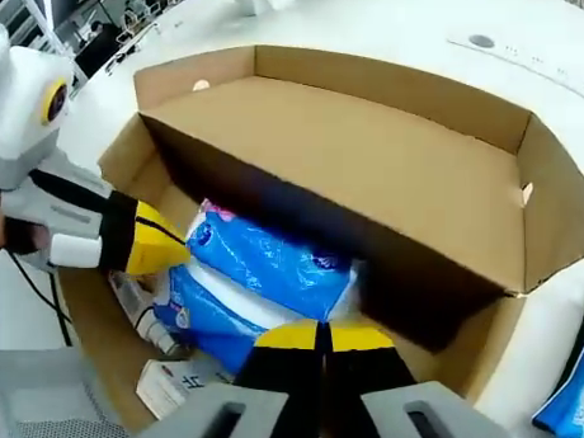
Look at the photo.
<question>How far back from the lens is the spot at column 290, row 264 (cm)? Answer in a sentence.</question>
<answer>Measured from the camera, the spot at column 290, row 264 is 14.4 centimetres away.</answer>
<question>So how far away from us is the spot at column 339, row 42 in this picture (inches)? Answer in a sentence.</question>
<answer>The spot at column 339, row 42 lies at roughly 12.1 inches from the camera.</answer>
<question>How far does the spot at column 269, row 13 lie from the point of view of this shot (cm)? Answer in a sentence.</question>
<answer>The camera is separated from the spot at column 269, row 13 by 45.3 centimetres.</answer>
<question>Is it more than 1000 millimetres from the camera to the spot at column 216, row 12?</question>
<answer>nope</answer>
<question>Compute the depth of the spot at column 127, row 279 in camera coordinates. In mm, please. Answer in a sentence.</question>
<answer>From the lens, the spot at column 127, row 279 is about 202 millimetres away.</answer>
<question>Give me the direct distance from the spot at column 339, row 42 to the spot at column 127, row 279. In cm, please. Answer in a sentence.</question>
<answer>The straight-line distance between the spot at column 339, row 42 and the spot at column 127, row 279 is 38.0 centimetres.</answer>
